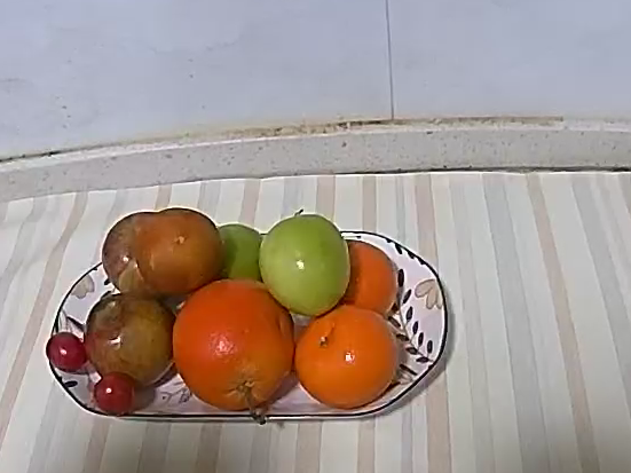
Edge to edge, the green apple at 302,252 spans 53 millimeters.
Measured point to point, the patterned oval plate at 417,314 and the green apple at 302,252 are 109 millimeters apart.
The green apple at 302,252 is at a depth of 412 millimeters.
